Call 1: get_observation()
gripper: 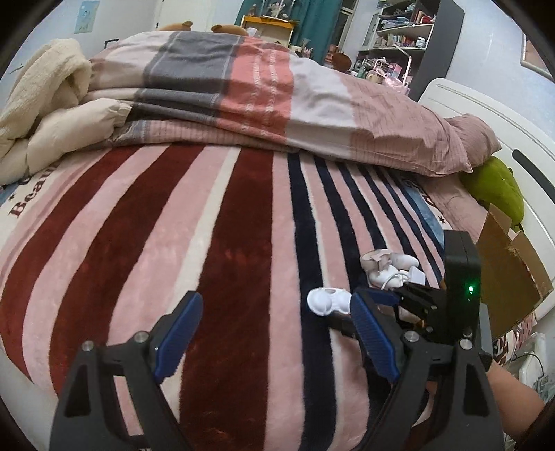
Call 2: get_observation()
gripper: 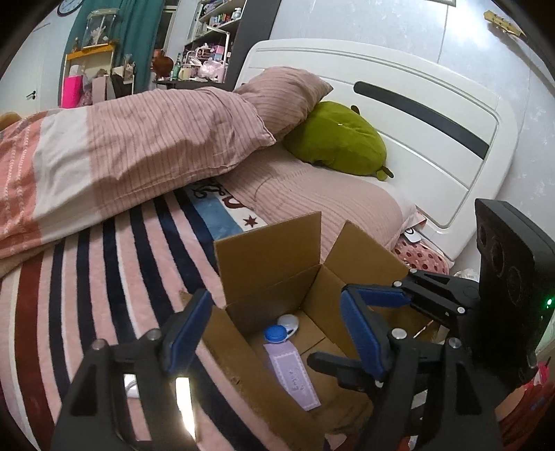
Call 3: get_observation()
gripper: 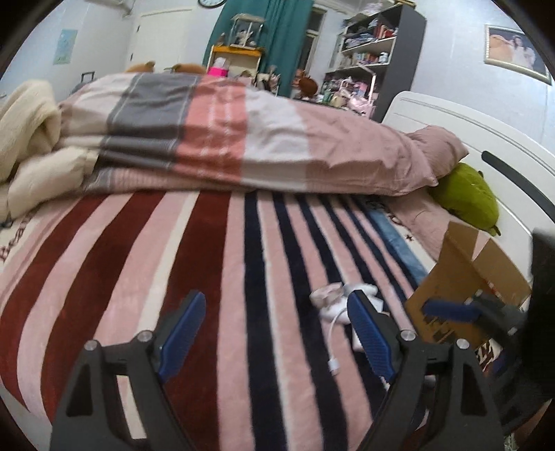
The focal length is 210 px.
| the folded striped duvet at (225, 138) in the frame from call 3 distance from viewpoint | 45.4 centimeters. |
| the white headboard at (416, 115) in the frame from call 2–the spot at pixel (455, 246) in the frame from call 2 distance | 43.7 centimeters. |
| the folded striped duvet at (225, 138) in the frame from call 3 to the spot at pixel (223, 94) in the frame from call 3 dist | 18.7 centimeters. |
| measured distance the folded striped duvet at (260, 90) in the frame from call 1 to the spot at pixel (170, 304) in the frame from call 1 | 44.6 centimeters. |
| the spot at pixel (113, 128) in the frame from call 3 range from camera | 33.7 centimeters. |
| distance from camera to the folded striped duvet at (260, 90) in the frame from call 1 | 39.2 centimeters. |
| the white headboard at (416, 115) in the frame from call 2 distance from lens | 49.6 centimeters. |
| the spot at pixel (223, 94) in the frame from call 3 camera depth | 50.0 centimeters. |
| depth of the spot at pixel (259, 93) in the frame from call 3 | 56.0 centimeters. |
